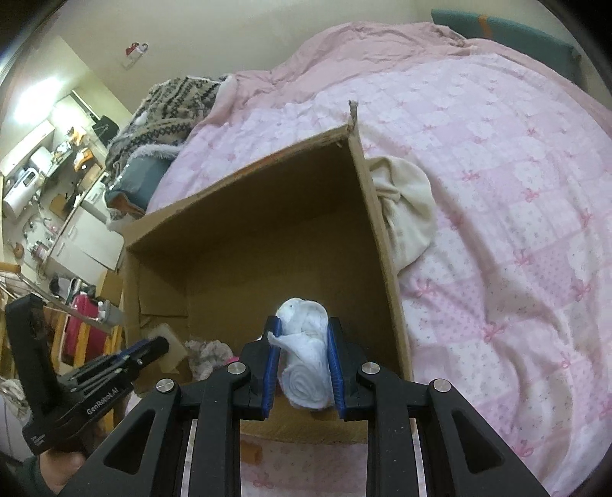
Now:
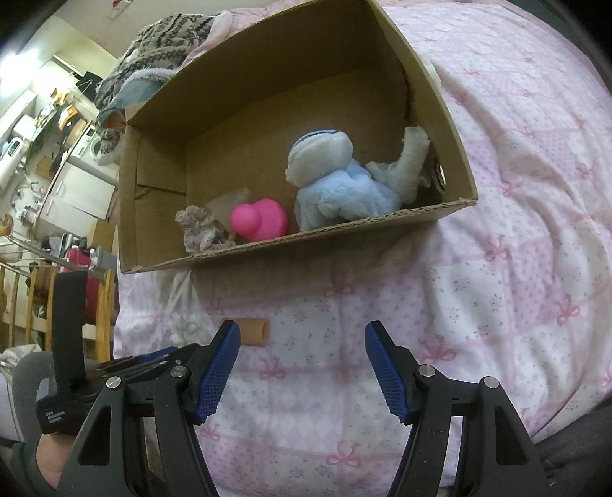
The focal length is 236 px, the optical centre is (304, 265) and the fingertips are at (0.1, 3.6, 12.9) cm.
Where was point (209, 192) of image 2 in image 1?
[208, 322]
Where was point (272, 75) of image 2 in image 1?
[262, 217]
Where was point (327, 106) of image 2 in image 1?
[316, 254]
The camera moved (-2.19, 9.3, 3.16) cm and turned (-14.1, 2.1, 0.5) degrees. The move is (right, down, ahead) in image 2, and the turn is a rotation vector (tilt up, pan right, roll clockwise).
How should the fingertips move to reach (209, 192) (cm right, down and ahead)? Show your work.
Same point in image 1: (208, 322)
Lens distortion: too large to triangulate
Depth by eye ≈ 25.8 cm
Right of the camera ≈ -11.4 cm
Down from the camera ≈ -8.7 cm
From the fingertips = (right, down, depth) - fingertips = (-11.4, -8.7, 25.8) - (0.1, 3.6, 12.9) = (-11.5, -12.3, 12.9) cm
Between the fingers? no
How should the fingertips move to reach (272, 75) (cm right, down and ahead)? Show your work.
Same point in image 1: (262, 217)
Lens distortion: too large to triangulate
Depth by eye ≈ 18.1 cm
Right of the camera ≈ -3.2 cm
Down from the camera ≈ -19.4 cm
From the fingertips = (right, down, depth) - fingertips = (-3.2, -19.4, 18.1) - (0.1, 3.6, 12.9) = (-3.3, -23.0, 5.2) cm
Between the fingers? no
